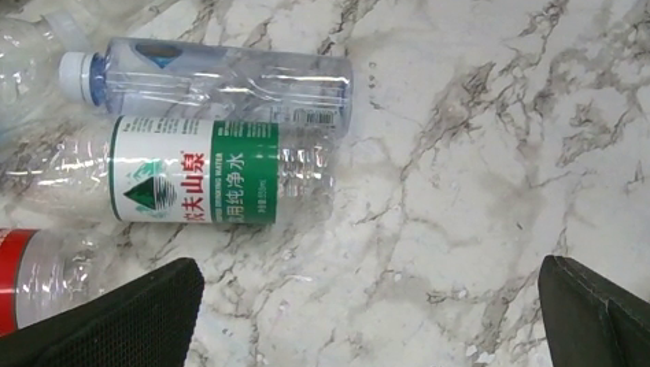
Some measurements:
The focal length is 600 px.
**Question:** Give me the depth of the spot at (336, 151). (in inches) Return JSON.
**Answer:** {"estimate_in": 17}

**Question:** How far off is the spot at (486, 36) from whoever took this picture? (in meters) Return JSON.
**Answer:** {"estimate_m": 0.49}

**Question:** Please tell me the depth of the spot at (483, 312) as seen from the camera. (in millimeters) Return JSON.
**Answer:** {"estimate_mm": 390}

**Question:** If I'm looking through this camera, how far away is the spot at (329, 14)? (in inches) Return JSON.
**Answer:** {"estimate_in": 19}

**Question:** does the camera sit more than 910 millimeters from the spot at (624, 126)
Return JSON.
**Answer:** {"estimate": false}

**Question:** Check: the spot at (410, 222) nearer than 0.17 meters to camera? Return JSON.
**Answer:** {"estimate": false}

